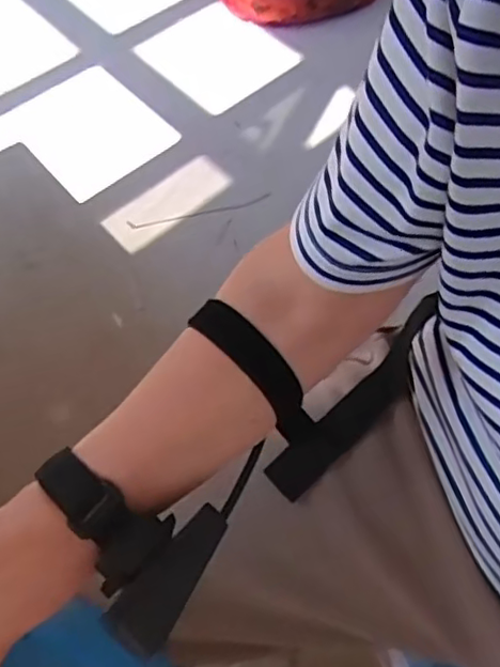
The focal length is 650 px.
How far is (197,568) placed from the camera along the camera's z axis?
31.7 cm

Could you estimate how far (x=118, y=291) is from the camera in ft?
3.81

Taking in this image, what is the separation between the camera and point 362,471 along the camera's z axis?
1.459ft

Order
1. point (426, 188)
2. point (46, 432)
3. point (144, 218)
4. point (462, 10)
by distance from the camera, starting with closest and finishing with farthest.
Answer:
point (462, 10)
point (426, 188)
point (46, 432)
point (144, 218)

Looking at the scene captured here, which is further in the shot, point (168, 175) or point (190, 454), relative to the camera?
point (168, 175)

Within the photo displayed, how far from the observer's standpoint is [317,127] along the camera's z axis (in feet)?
4.42

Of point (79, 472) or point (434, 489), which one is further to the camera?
point (434, 489)

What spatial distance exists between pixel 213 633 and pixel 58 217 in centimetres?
95.3

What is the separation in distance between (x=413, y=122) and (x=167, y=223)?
101.4cm

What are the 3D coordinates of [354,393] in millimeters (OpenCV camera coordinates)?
(75, 43, 471)

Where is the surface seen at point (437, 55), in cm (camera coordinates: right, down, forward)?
(6.4, -9.6, 22.0)

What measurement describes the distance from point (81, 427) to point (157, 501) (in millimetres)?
803

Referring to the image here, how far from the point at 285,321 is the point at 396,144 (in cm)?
11.3

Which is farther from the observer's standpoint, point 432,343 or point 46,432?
point 46,432

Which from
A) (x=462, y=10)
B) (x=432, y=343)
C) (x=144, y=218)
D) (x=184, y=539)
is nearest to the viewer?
(x=462, y=10)

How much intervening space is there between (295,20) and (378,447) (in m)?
1.32

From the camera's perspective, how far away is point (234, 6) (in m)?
1.52

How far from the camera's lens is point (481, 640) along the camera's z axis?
407 mm

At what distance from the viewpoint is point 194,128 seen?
53.18 inches

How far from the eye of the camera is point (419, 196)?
0.26 meters

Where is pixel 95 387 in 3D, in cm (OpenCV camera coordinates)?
(-25.9, 9.0, 110.9)

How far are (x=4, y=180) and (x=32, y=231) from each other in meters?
0.13

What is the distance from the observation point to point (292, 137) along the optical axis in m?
1.34
